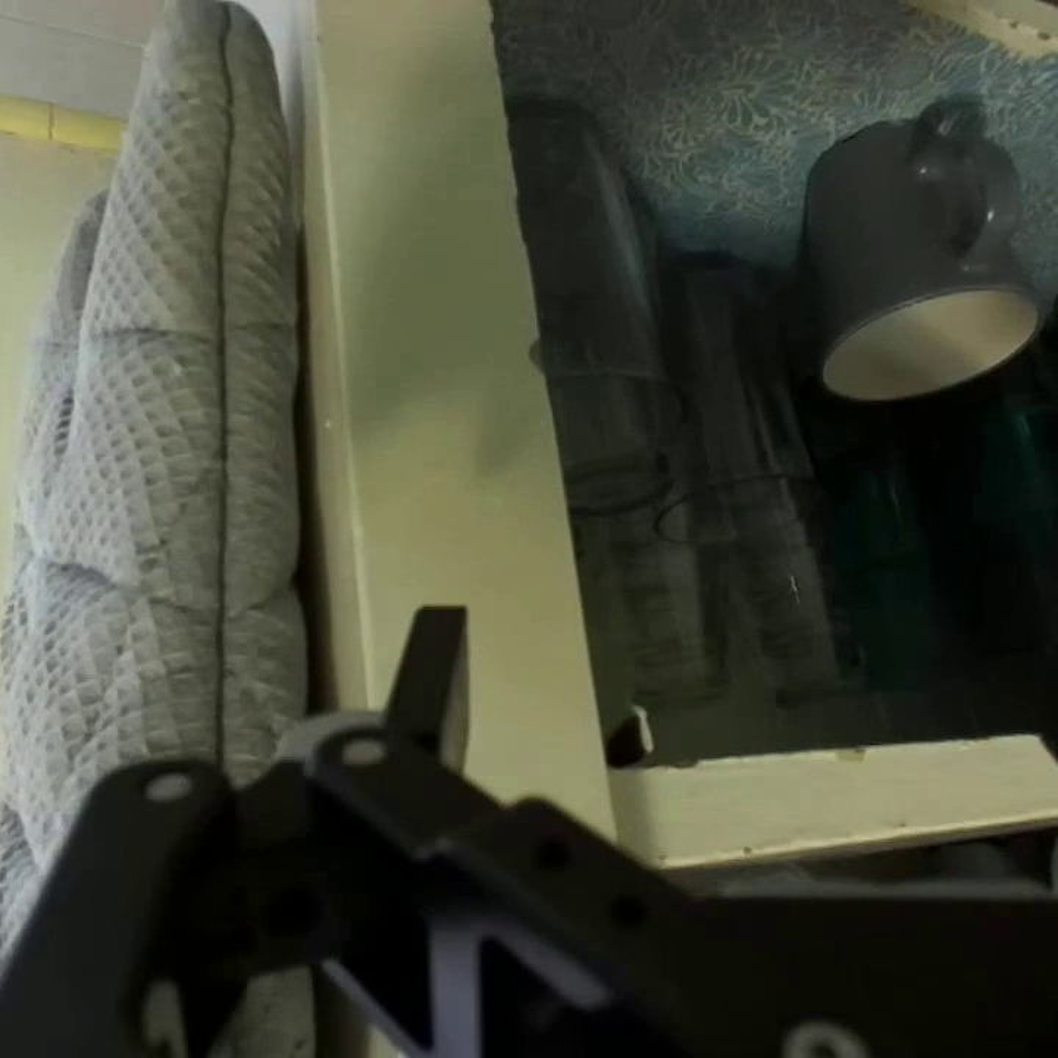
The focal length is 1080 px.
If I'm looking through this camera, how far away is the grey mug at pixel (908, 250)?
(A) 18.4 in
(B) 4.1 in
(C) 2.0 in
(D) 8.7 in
A
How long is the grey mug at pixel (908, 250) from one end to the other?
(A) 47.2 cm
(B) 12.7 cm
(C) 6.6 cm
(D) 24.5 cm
B
